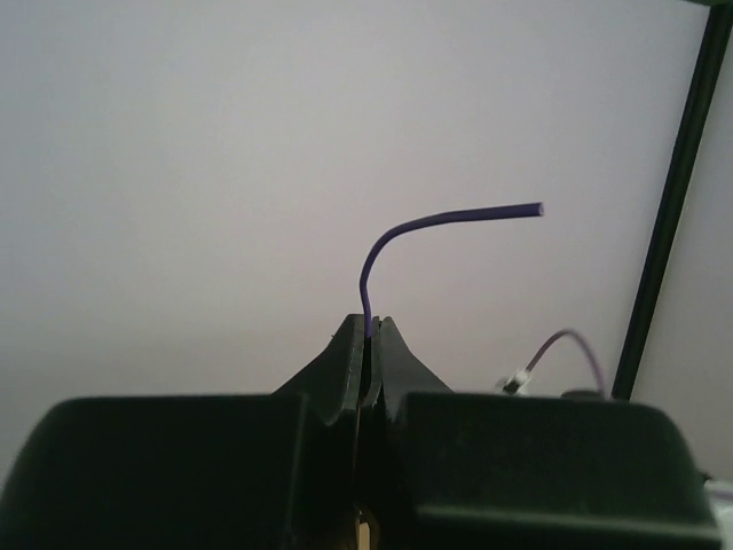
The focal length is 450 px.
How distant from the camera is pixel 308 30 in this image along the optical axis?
1.872ft

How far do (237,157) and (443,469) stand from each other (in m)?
0.60

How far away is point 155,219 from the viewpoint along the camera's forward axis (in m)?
0.57

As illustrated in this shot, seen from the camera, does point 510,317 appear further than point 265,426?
Yes

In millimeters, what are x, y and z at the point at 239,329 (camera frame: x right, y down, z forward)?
(-187, 78, 659)

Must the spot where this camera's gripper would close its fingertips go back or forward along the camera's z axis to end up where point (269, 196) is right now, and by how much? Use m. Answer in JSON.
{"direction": "forward", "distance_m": 0.464}

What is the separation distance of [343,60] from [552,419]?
2.095 feet

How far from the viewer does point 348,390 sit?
0.08 metres

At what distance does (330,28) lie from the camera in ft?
1.90

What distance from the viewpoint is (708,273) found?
0.85m

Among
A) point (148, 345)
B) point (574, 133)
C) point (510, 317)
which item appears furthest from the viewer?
point (510, 317)

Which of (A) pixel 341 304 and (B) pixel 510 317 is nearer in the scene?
(A) pixel 341 304

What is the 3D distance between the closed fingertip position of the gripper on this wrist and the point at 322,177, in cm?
51.1

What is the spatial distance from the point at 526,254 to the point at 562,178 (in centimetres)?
14.8

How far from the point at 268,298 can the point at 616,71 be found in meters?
0.70

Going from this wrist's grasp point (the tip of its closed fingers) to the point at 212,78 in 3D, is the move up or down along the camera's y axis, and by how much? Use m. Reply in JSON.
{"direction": "up", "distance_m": 0.261}

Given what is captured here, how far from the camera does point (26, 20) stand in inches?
18.70

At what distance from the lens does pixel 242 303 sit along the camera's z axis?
2.124 ft

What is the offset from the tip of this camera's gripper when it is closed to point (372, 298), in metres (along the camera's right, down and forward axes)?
(0.016, 0.018, 0.573)

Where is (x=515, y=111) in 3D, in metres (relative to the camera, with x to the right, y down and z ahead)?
(0.239, -0.263, 0.714)

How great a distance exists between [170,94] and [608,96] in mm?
705

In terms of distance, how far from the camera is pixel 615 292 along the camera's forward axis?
93.1 cm

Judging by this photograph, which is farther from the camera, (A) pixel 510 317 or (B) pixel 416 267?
(A) pixel 510 317

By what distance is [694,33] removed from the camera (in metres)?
0.80

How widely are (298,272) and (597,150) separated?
1.885 feet

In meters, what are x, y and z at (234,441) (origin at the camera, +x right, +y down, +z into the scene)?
(-0.010, 0.012, 0.032)

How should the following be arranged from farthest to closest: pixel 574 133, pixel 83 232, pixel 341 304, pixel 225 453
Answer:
pixel 574 133
pixel 341 304
pixel 83 232
pixel 225 453
